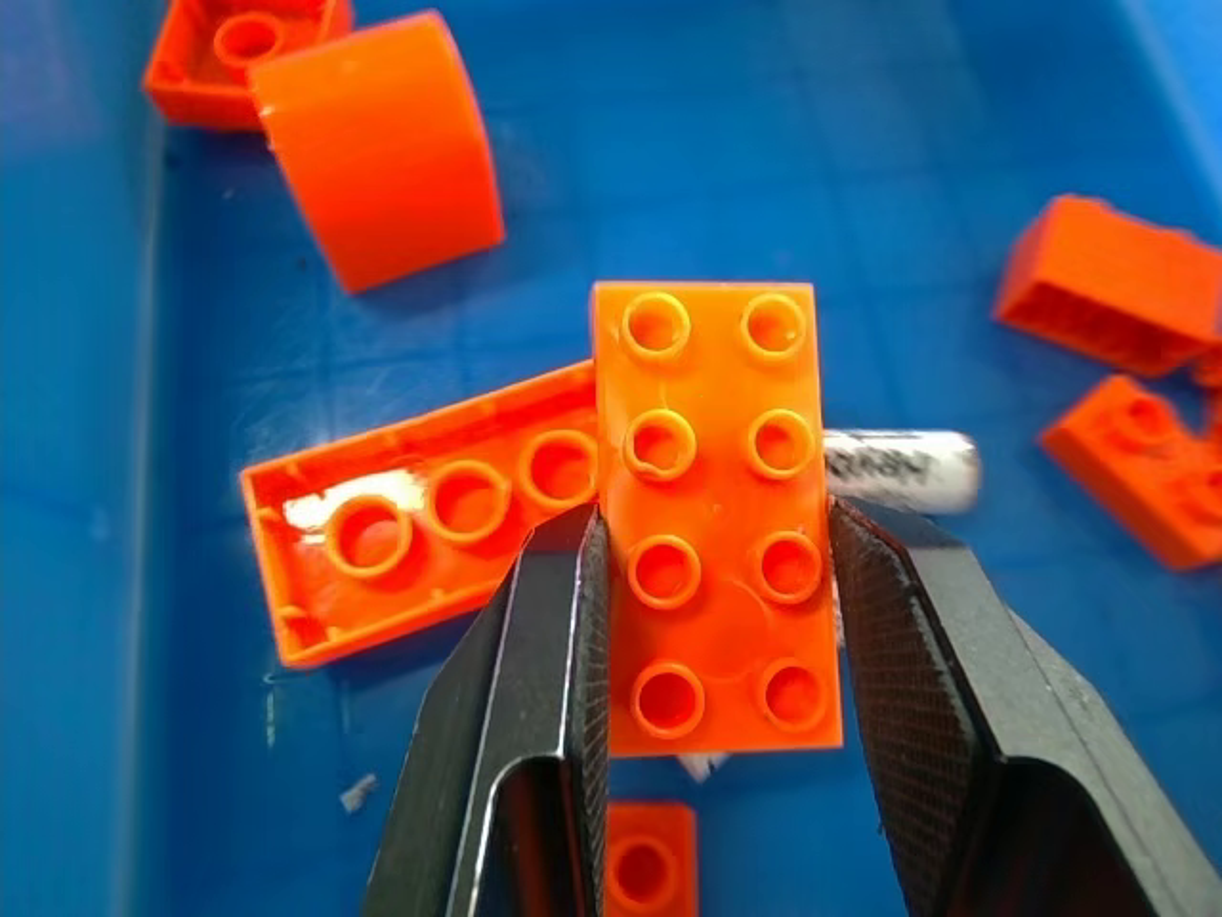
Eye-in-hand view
length the orange brick at pixel (707, 367) please
Don't use digits.
sixty millimetres
What does the orange brick at pixel (707, 367) measure across? Don't use digits.
twenty-eight millimetres
